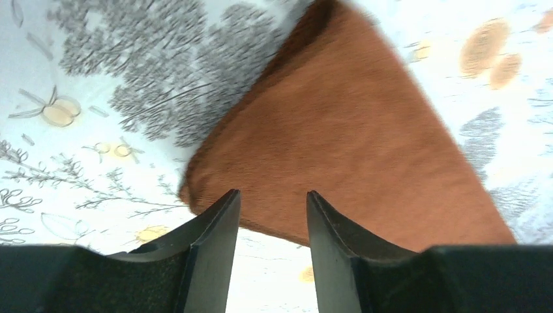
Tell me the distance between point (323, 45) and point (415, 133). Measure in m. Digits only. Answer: 0.111
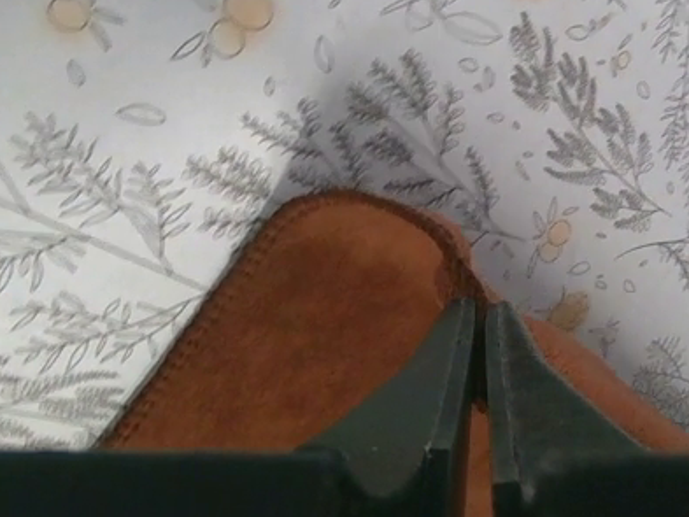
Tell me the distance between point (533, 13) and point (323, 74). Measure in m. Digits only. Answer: 0.072
